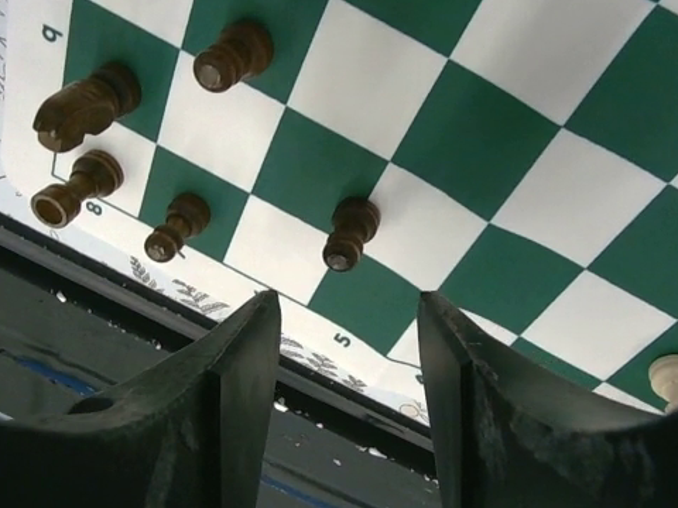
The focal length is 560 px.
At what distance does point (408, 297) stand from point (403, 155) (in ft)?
0.183

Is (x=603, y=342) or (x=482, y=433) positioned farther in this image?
(x=603, y=342)

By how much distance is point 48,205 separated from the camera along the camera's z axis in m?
0.183

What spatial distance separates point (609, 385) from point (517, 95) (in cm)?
12.0

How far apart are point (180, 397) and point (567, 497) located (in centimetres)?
5.2

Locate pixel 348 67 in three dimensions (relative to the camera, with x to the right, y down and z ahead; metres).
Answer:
(0.003, -0.055, 0.161)

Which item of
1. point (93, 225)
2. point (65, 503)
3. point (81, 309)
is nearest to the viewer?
point (65, 503)

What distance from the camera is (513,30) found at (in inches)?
5.64

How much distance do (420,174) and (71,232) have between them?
0.490 feet

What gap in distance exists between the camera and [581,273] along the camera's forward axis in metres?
0.181

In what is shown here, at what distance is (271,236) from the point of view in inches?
8.08

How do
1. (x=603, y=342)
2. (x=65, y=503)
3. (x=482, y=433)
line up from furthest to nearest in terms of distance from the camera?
(x=603, y=342)
(x=482, y=433)
(x=65, y=503)

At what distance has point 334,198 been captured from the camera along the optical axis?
0.189 meters

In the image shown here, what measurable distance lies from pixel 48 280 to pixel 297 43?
17.3 centimetres

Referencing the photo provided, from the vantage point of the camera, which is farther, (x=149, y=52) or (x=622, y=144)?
(x=149, y=52)

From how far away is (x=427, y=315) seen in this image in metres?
0.139

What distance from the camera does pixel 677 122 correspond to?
0.146 meters

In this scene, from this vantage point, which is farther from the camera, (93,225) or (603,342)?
(93,225)

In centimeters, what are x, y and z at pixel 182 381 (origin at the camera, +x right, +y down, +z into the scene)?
(-2.4, 2.0, 8.7)

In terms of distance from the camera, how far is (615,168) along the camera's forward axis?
158 mm

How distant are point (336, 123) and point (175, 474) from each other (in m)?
0.125

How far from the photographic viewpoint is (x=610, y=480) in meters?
0.048

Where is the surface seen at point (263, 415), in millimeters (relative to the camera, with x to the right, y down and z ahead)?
(-18, 38, 131)
